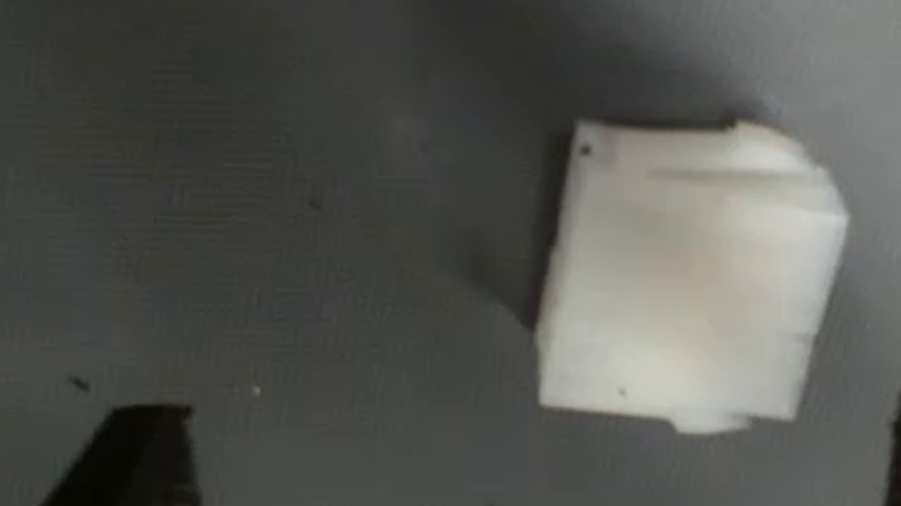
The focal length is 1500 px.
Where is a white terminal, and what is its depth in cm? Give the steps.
Location: (688, 276)
Endpoints: (648, 418), (713, 130)
Size in the image = √((713 − 648)² + (418 − 130)²) = 295 px
Actual size ≈ 2.8 cm
Distance from the camera = focal length × actual size ÷ size in the image = 1500 × 2.8 ÷ 295 = 14.2 cm
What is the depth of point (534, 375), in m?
0.15
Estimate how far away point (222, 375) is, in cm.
15.4
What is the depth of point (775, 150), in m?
0.14
